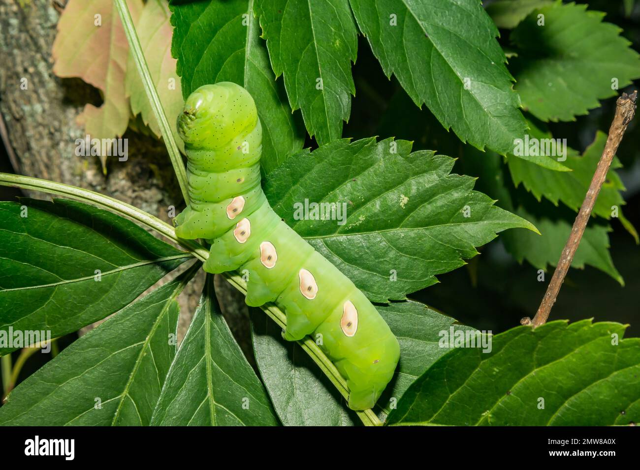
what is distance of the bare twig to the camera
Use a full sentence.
The depth of the bare twig is 15.3 cm.

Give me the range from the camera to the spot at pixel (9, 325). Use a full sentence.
From where the picture was taken, the spot at pixel (9, 325) is about 16.3 cm away.

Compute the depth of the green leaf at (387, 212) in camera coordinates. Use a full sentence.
As far as I can tell, the green leaf at (387, 212) is 16.9 cm from the camera.

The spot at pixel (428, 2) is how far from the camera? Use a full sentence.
The z-distance from the camera to the spot at pixel (428, 2) is 17.3 cm.

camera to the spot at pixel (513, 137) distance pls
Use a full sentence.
From the lens, the spot at pixel (513, 137) is about 16.5 cm away.

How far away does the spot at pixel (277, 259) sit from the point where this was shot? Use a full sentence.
The estimated depth of the spot at pixel (277, 259) from the camera is 16.4 cm.

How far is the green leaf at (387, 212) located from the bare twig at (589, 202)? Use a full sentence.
A straight line from the green leaf at (387, 212) to the bare twig at (589, 202) would be 4.2 cm long.

